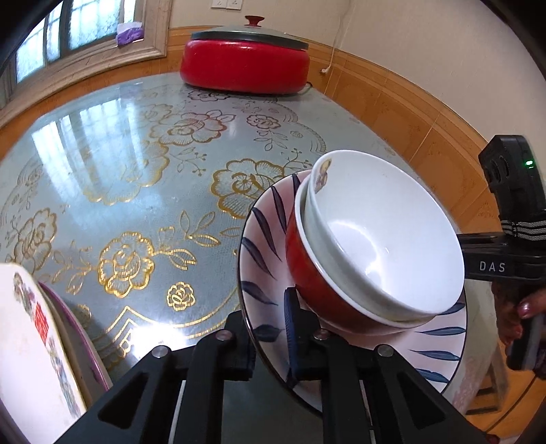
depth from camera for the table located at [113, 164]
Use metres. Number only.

0.191

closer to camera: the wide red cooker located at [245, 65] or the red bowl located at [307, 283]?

red bowl

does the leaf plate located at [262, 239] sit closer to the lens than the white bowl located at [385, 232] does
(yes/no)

yes

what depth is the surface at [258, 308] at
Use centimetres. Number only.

9.3

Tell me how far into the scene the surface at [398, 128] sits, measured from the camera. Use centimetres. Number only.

93.5

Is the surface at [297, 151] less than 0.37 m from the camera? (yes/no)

yes

